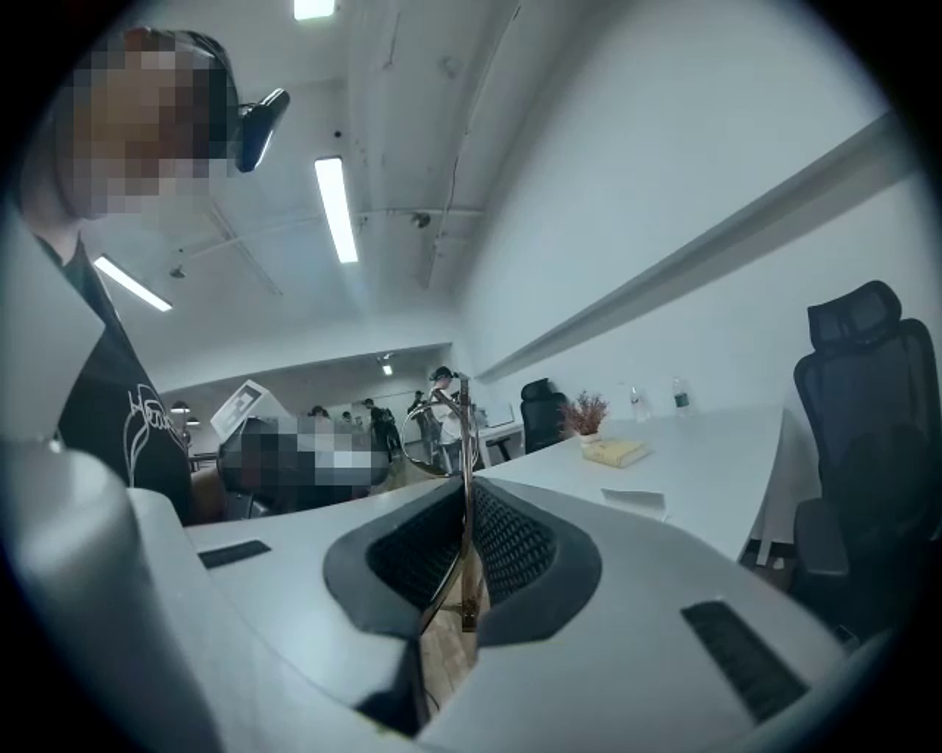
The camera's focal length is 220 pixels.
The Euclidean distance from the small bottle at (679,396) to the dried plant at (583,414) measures 53 cm.
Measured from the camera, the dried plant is 90 cm away.
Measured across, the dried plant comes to 16 cm.
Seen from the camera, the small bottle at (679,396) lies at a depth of 85 cm.
